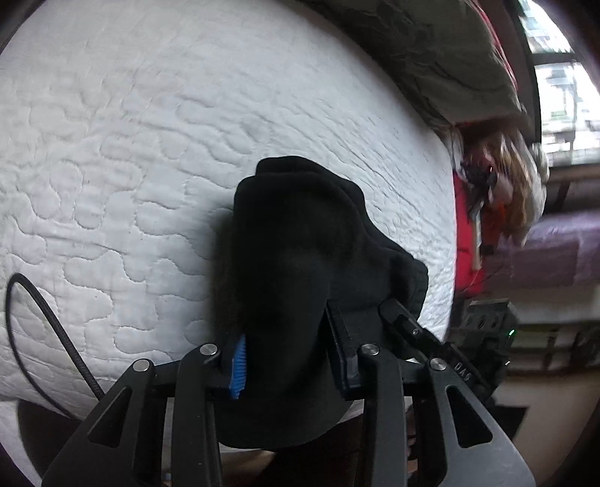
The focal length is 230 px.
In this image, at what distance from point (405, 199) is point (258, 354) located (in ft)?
0.86

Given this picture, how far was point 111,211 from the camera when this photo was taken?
0.09 meters

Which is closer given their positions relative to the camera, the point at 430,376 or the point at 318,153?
the point at 430,376

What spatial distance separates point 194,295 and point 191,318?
0.01 m

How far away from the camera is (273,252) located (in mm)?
99

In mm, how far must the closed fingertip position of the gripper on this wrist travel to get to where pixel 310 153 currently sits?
113

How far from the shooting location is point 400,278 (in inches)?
6.46

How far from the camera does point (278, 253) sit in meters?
0.10

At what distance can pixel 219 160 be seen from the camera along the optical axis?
0.12 m

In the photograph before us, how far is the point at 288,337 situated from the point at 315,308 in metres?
0.02

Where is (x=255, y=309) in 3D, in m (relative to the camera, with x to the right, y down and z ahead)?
(-0.016, 0.029, 0.098)

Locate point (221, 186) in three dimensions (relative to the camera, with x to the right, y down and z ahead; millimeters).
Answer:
(-40, -33, 125)

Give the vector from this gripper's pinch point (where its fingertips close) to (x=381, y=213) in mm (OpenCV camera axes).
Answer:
(96, -67, 99)

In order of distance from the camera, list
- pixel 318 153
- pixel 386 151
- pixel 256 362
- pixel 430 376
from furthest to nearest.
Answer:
1. pixel 386 151
2. pixel 318 153
3. pixel 256 362
4. pixel 430 376

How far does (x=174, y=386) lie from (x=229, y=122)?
142 millimetres

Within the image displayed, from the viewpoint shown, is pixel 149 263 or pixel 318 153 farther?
pixel 318 153

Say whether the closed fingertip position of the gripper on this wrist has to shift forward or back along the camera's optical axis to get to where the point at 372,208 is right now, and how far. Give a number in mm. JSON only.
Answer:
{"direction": "forward", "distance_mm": 89}

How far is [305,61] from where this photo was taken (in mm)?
171

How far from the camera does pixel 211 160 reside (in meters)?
0.12

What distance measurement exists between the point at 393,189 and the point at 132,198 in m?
0.26

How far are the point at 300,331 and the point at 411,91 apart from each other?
48.8cm

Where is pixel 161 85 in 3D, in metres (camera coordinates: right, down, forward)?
(-0.078, -0.095, 0.098)

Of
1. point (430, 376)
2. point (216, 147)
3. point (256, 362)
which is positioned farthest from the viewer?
point (216, 147)

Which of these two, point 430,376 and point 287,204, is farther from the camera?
point 287,204

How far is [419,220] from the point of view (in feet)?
0.98

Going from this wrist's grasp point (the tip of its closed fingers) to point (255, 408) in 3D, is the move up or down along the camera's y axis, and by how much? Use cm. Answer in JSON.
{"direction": "down", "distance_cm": 4.5}

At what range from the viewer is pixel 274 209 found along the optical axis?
10.1 centimetres
